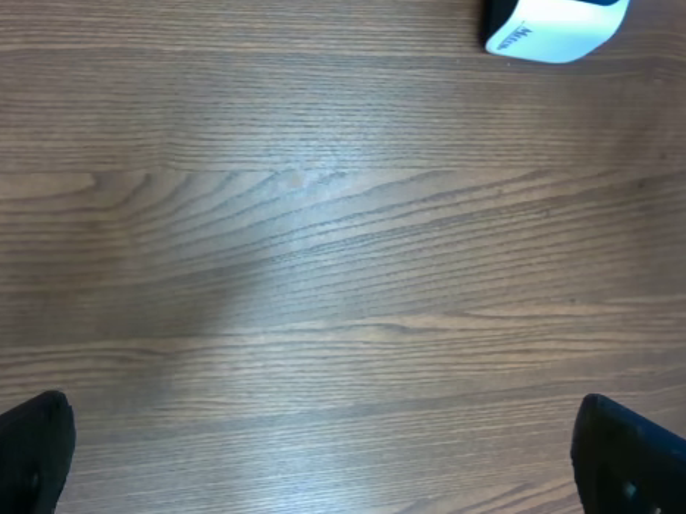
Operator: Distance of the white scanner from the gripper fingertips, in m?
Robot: 0.365 metres
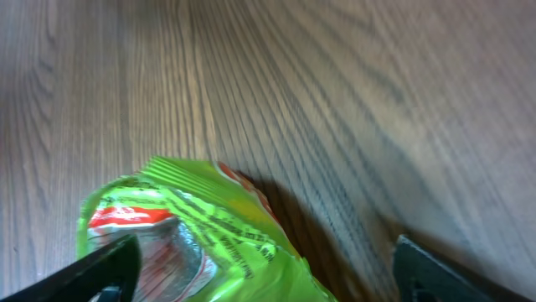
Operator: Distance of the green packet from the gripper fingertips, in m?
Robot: 0.021 metres
